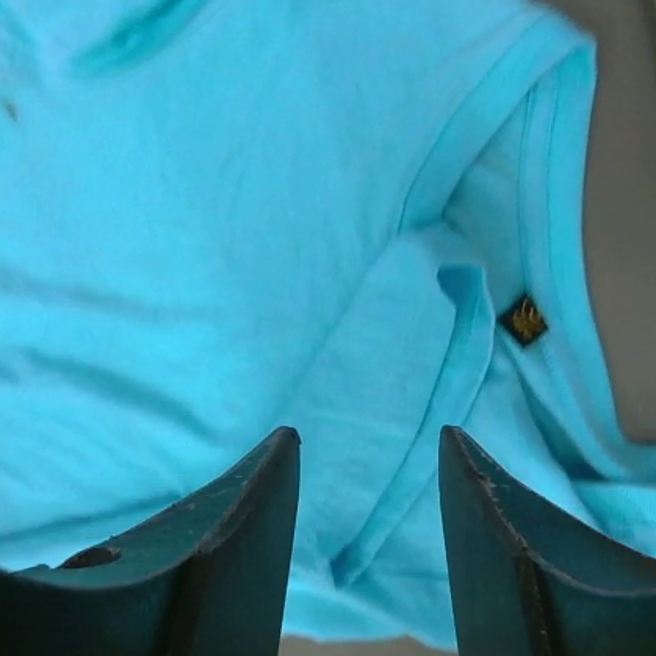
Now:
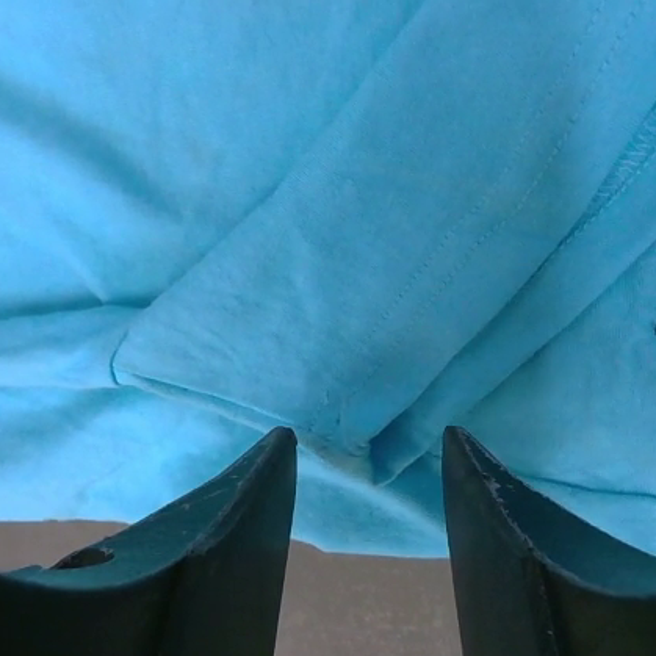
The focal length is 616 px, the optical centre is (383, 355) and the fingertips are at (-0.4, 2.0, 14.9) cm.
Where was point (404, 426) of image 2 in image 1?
[353, 551]
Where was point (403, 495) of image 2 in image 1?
[357, 596]
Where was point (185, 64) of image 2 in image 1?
[225, 367]
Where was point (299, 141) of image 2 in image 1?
[281, 399]
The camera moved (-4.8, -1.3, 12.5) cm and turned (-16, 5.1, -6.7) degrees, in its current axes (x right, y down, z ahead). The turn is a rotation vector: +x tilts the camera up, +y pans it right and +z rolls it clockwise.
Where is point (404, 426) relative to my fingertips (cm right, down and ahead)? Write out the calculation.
Match in image 1: (353, 551)
Lens distortion: small
With the camera's turn undone = (353, 551) rotated by (16, -5.1, 6.7) degrees = (288, 366)
Shift in x = 288 - 404 = -116 px
Pixels from centre = 288 - 383 = -95 px
Depth = (focal length * move right - pixels from centre * move ahead) / shift = (616 * (-4.8) - (-95) * 12.5) / (-116) = (-2956.8 - (-1187.5)) / (-116) = -1769.3 / (-116) = 15.3 cm
Right of the camera = (x - centre x) * depth / focal length = (404 - 383) * 15.3 / 616 = 0.5 cm
Down from the camera = (y - centre y) * depth / focal length = (426 - 355) * 15.3 / 616 = 1.8 cm
From the fingertips = (right, down, depth) - fingertips = (0.5, 1.8, 15.3) - (-0.4, 2.0, 14.9) = (0.9, -0.2, 0.4) cm
Between the fingers? yes
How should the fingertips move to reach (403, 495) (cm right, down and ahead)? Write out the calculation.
Match in image 1: (357, 596)
Lens distortion: small
With the camera's turn undone = (357, 596) rotated by (16, -5.1, 6.7) degrees = (288, 407)
Shift in x = 288 - 403 = -115 px
Pixels from centre = 288 - 383 = -95 px
Depth = (focal length * move right - pixels from centre * move ahead) / shift = (616 * (-4.8) - (-95) * 12.5) / (-115) = (-2956.8 - (-1187.5)) / (-115) = -1769.3 / (-115) = 15.4 cm
Right of the camera = (x - centre x) * depth / focal length = (403 - 383) * 15.4 / 616 = 0.5 cm
Down from the camera = (y - centre y) * depth / focal length = (495 - 355) * 15.4 / 616 = 3.5 cm
From the fingertips = (right, down, depth) - fingertips = (0.5, 3.5, 15.4) - (-0.4, 2.0, 14.9) = (0.9, 1.5, 0.5) cm
Between the fingers? maybe
